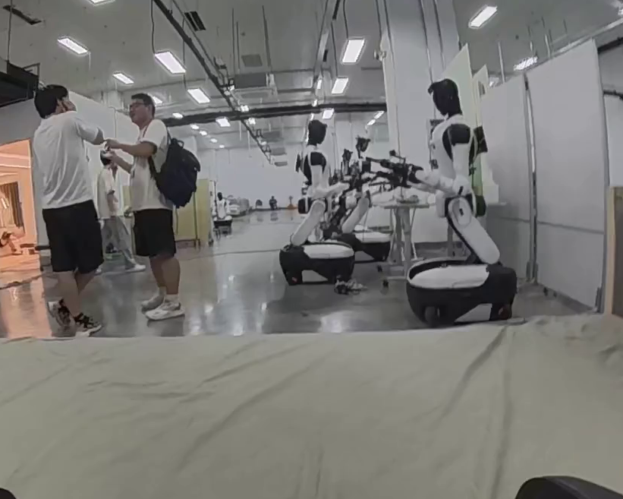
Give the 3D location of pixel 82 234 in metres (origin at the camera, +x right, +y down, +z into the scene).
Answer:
(-1.449, -0.116, 2.488)

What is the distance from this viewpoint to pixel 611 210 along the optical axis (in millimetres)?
1125

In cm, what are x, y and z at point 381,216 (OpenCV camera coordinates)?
(98.1, -47.2, 601.8)

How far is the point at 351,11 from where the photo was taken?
734.6 cm

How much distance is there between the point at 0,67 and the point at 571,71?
24.388ft

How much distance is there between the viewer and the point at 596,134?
2382mm

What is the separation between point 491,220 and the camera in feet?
13.789

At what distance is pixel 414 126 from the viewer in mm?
6232

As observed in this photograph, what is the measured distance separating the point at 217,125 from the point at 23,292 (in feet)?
16.822

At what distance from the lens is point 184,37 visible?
6740 mm

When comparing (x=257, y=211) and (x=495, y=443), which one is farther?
(x=257, y=211)

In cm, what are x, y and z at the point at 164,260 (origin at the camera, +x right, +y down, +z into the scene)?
(-110.1, 7.1, 311.0)

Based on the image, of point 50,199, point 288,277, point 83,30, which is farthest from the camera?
point 83,30

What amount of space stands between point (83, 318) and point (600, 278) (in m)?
3.567

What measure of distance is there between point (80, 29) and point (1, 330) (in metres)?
7.748

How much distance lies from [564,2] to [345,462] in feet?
33.488

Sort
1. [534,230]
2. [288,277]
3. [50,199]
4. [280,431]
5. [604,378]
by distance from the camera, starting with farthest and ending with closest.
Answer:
1. [288,277]
2. [534,230]
3. [50,199]
4. [604,378]
5. [280,431]

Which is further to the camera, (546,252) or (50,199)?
(546,252)

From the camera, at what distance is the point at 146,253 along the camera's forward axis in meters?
3.084

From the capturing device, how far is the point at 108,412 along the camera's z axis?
0.680 m

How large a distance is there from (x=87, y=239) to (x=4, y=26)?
750.6 cm

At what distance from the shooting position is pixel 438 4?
5.921 m

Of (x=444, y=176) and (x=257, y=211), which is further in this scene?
(x=257, y=211)
